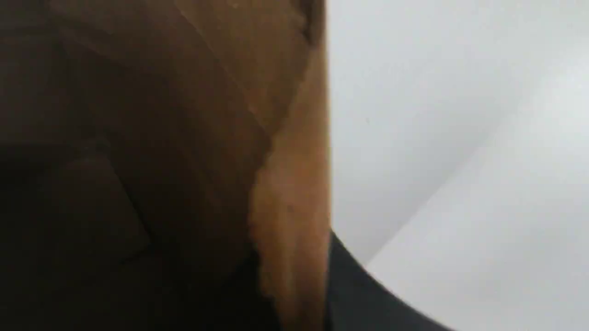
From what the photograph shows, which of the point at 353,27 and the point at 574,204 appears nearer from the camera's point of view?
the point at 574,204

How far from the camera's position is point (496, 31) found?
1.027 feet

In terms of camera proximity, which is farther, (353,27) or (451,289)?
(353,27)

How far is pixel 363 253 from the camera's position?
29.5 cm

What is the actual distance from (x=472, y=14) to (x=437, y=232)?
172mm

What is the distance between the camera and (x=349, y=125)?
0.338 meters

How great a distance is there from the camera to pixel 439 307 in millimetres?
262

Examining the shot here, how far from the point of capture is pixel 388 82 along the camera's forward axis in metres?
0.337

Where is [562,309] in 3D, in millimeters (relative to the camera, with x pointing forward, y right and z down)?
(233, 146, 93)

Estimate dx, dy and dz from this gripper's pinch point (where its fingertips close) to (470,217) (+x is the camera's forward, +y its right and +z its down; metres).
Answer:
(0.151, 0.111, 0.020)

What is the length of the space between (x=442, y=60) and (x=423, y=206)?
0.115m

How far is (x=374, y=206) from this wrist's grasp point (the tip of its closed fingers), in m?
0.191

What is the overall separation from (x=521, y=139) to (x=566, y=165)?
30 millimetres

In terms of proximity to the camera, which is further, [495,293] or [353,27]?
[353,27]

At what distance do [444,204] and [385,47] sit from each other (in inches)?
5.57

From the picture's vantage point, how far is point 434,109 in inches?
12.25

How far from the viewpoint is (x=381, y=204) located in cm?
30.2

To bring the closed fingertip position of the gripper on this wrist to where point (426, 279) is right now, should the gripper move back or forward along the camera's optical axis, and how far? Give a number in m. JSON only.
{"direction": "forward", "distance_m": 0.150}

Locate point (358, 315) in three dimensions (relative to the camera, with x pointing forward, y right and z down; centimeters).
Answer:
(6.5, 0.9, 2.7)

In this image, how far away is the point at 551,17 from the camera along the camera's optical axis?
0.980 feet

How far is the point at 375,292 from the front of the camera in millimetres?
77

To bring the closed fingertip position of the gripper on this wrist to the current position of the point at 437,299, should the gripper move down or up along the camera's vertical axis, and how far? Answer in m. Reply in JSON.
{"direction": "down", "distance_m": 0.069}

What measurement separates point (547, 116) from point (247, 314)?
27.3 cm

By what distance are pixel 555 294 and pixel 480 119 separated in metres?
0.118

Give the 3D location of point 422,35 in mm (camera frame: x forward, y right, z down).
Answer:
(340, 100, -86)
